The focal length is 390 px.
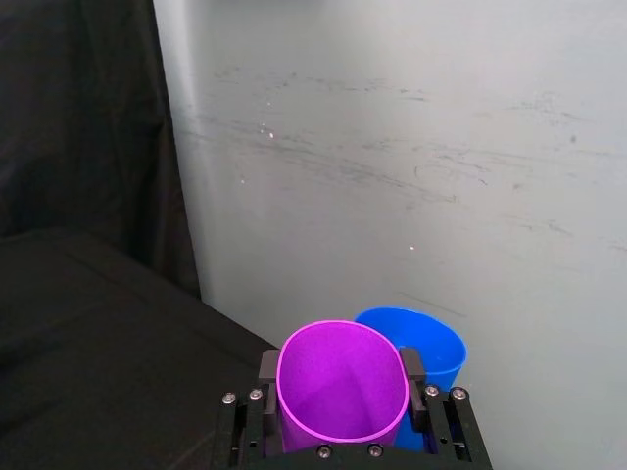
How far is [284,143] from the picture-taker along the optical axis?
29.28 inches

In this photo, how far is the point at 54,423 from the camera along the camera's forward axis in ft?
1.156

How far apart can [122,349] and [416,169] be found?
0.474m

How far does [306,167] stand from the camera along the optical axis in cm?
73.0

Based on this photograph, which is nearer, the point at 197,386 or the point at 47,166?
the point at 197,386

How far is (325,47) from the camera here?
62.9 cm

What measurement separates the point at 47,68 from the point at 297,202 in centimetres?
48.6

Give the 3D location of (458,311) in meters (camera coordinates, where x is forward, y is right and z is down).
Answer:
(0.628, 0.239, 0.125)

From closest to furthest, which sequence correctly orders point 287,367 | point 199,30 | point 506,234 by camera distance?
point 287,367 → point 506,234 → point 199,30

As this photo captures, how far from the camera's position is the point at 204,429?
355 mm

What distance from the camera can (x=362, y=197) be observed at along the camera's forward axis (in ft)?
2.210

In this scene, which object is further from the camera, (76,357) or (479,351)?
(479,351)

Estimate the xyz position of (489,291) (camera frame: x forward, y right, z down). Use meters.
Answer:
(0.586, 0.269, 0.085)

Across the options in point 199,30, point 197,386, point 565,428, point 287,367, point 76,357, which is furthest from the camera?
point 199,30

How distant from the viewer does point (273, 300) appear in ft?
3.006

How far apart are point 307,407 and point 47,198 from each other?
2.408 ft

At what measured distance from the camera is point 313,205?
74.7cm

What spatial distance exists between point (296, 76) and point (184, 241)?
18.21 inches

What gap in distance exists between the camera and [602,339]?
1.680 ft

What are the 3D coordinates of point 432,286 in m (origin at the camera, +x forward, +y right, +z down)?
(0.643, 0.199, 0.085)

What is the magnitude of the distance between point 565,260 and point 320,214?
40.5cm

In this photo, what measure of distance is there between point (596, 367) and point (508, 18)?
47.7 centimetres
